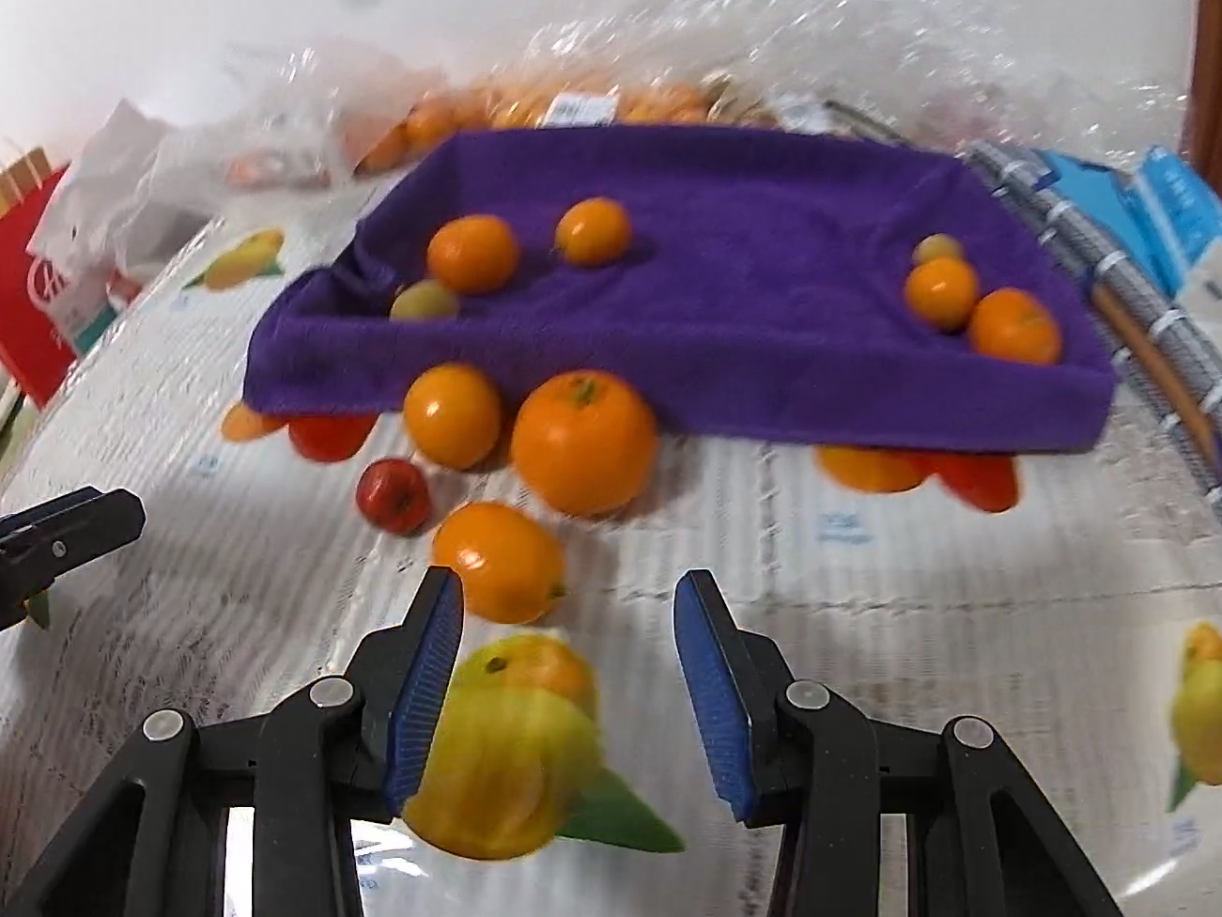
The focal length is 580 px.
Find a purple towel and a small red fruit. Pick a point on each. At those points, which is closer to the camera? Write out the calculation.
Purple towel: pixel (742, 287), depth ≈ 24.0 cm
Small red fruit: pixel (391, 494), depth ≈ 17.1 cm
Compare the depths: 17.1 < 24.0
Closer to the camera: small red fruit
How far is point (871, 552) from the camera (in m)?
0.157
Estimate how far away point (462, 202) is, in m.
0.316
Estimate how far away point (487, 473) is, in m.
0.194
